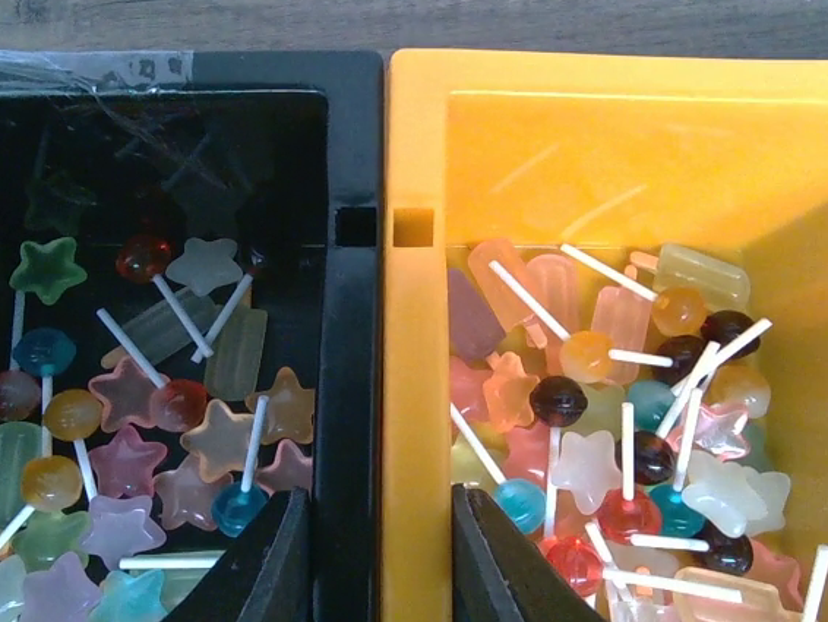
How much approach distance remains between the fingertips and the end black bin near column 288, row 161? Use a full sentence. Along where the gripper points, the separation between its tips and the end black bin near column 288, row 161 is 5.4cm.
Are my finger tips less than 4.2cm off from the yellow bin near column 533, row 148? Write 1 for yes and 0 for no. 0
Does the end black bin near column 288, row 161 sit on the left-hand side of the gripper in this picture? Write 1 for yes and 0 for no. 1
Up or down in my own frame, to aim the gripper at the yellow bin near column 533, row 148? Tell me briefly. It's up.
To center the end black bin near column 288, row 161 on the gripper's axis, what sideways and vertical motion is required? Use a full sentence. It's 2.0cm to the left and 4.9cm up in the gripper's frame.
